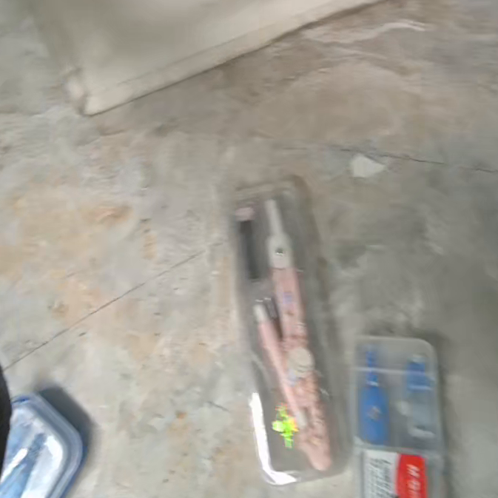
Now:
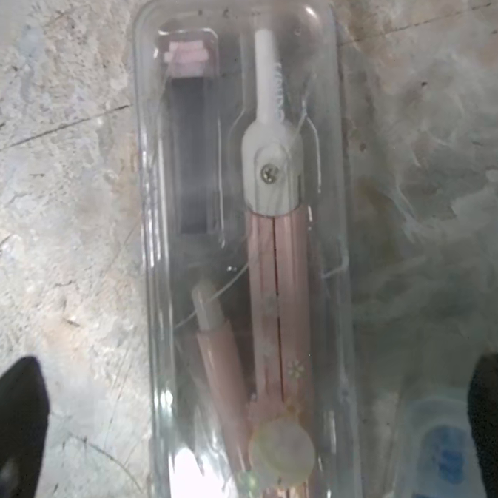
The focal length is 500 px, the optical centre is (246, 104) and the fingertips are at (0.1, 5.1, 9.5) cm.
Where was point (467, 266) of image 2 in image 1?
[367, 286]
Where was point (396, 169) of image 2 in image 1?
[331, 250]
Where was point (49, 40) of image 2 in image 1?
[186, 222]
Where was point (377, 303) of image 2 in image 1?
[333, 309]
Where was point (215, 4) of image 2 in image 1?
[252, 193]
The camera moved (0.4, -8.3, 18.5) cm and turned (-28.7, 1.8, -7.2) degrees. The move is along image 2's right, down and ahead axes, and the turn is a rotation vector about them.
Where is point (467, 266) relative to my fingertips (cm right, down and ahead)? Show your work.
In image 1: (367, 286)
Lens distortion: small
Without the rotation = (367, 286) rotated by (28.7, -1.8, 7.2) degrees = (337, 40)
Shift in y = 40 - 266 = -226 px
Pixels from centre = 40 - 104 = -64 px
Depth = (focal length · move down - pixels from centre · move ahead) / shift = (500 · (-8.3) - (-64) · 18.5) / (-226) = (-4150 - (-1184)) / (-226) = -2966 / (-226) = 13.1 cm
Right of the camera ≈ 5.8 cm
Down from the camera ≈ 4.0 cm
From the fingertips = (right, down, depth) - fingertips = (5.8, 4.0, 13.1) - (0.1, 5.1, 9.5) = (5.7, -1.1, 3.6) cm
Between the fingers? no
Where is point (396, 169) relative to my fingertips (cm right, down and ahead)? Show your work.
In image 1: (331, 250)
Lens distortion: small, but non-square pixels can throw off triangulation
Depth ≈ 12.3 cm
Right of the camera = (x - centre x) · depth / focal length = (396 - 246) · 12.3 / 500 = 3.7 cm
Down from the camera = (y - centre y) · depth / focal length = (169 - 104) · 12.3 / 500 = 1.6 cm
From the fingertips = (right, down, depth) - fingertips = (3.7, 1.6, 12.3) - (0.1, 5.1, 9.5) = (3.6, -3.5, 2.8) cm
Between the fingers? no
